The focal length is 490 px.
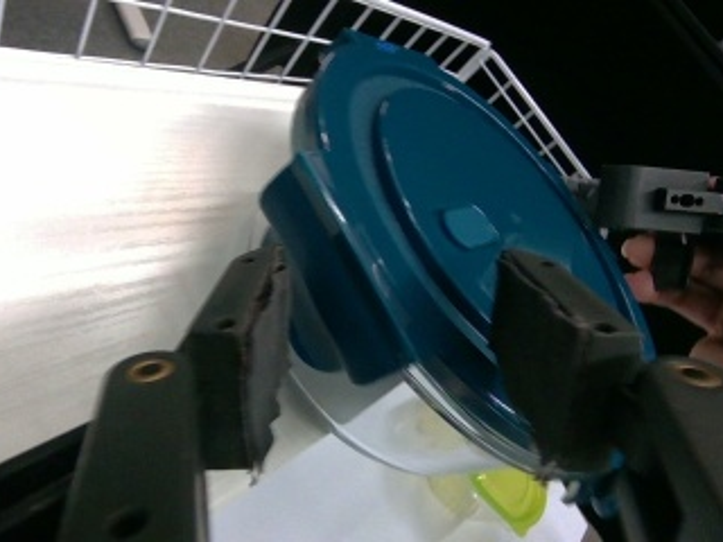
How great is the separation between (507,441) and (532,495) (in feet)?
1.22

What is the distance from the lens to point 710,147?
92.5cm

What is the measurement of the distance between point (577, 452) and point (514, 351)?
2.0 centimetres

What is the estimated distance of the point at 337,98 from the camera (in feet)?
0.40

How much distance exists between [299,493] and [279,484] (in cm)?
1.8

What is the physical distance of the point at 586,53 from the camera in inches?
41.27

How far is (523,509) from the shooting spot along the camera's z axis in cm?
40.6

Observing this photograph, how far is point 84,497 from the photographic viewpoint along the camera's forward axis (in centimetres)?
4.6

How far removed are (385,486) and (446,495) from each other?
0.06 m

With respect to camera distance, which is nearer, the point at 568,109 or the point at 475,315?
the point at 475,315

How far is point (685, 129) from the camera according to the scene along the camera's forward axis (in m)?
0.95

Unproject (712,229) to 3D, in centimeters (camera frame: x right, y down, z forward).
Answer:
(14.1, -1.7, 20.0)

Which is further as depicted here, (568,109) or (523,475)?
(568,109)

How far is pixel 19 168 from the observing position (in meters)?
0.14

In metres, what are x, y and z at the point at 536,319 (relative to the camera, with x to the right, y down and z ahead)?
(0.030, 0.008, 0.086)

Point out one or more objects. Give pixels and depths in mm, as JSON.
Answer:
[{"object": "blue lid", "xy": [455, 258], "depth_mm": 111}]

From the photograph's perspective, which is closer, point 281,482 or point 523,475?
point 281,482

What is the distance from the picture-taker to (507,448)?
0.10 metres
